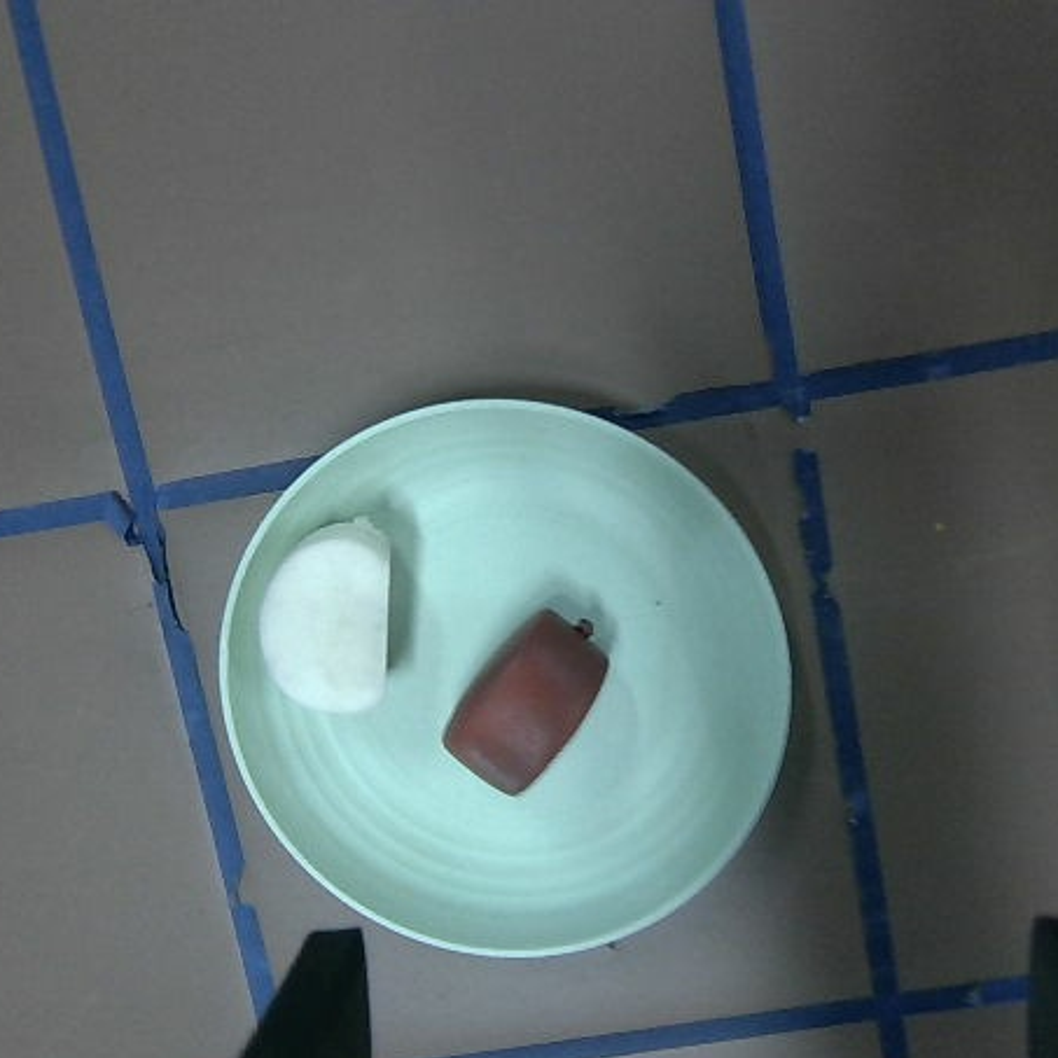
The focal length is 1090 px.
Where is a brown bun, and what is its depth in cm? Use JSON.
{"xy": [526, 704], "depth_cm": 35.4}
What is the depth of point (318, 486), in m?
0.36
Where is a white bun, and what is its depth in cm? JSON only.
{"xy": [332, 617], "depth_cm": 36.2}
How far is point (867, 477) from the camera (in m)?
0.37
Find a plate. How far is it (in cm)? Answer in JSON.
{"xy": [659, 564], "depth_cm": 36.8}
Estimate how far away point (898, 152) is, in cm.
34.6
